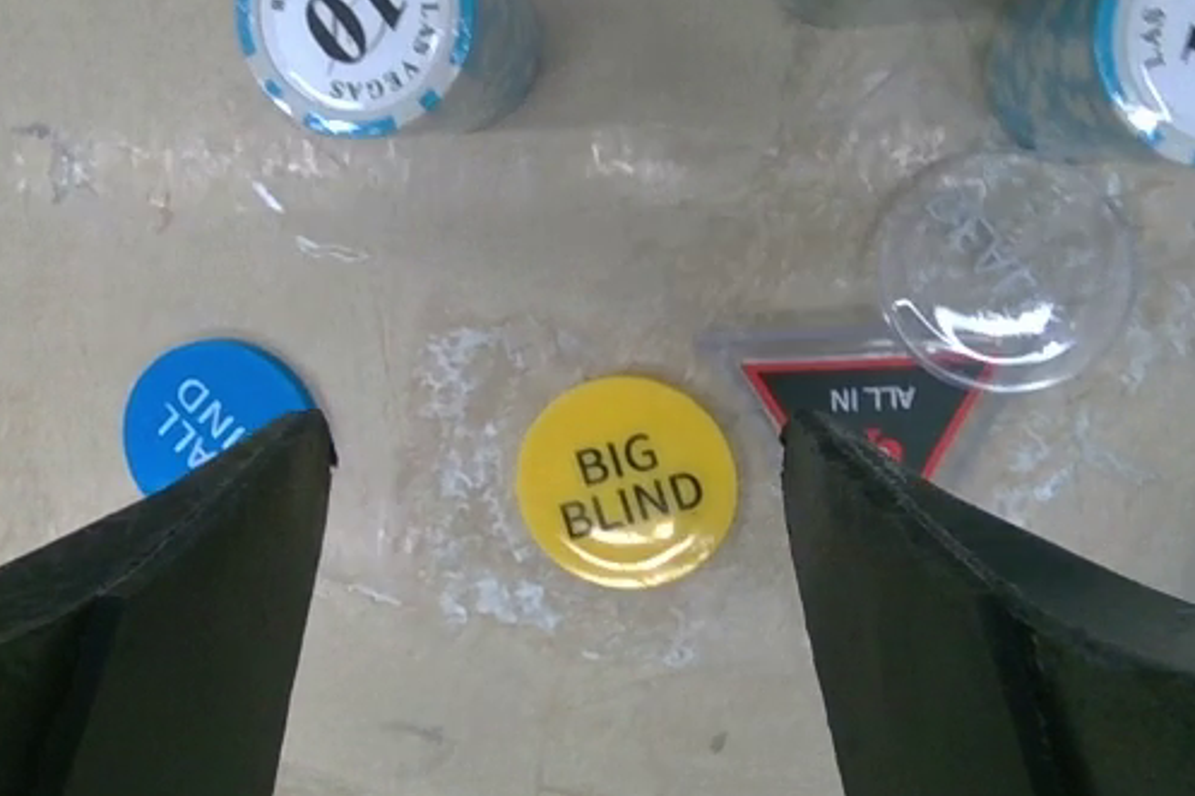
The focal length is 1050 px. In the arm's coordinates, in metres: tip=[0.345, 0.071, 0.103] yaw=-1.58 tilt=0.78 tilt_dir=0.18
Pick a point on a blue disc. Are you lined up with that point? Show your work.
Blue disc: pixel (220, 388)
Spot straight below the gripper: (620, 404)
Gap right in the image ≈ -0.096 m
Gap up in the image ≈ 0.001 m
Image right, in the arm's axes = (cos(yaw), sin(yaw)) = (cos(-1.58), sin(-1.58)) = (-0.009, -1.000)
Image up, in the arm's axes = (-sin(yaw), cos(yaw)) = (1.000, -0.009)
Move = gap right × image right + gap up × image up = -0.096 × (-0.009, -1.000) + 0.001 × (1.000, -0.009) = (0.002, 0.096) m
New position = tip + move = (0.345, 0.071) + (0.002, 0.096) = (0.347, 0.167) m
Length of the move = √(0.002² + 0.096²) = 0.096 m
Lined up (within 0.02 m)? 0.096 ≥ 0.02, so no
